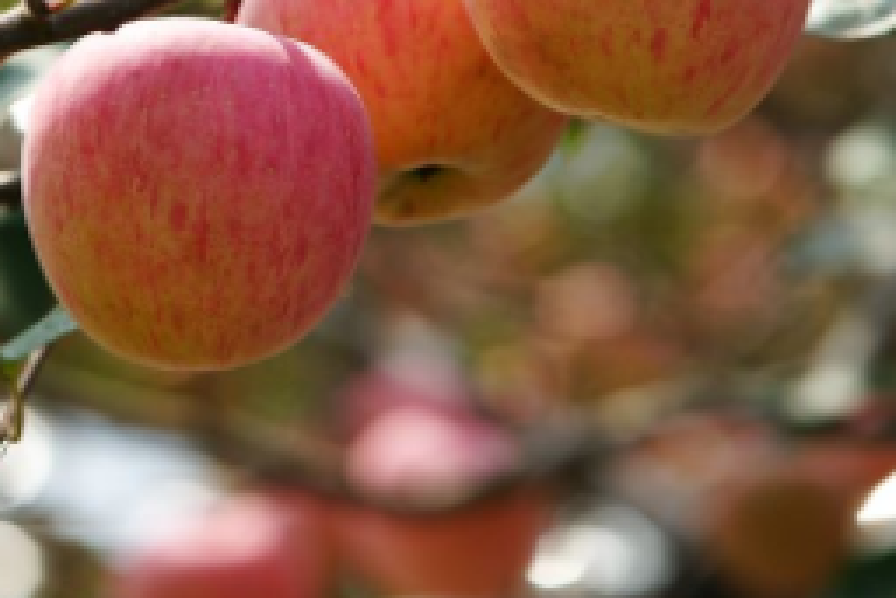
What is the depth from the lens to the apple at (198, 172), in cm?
76.1
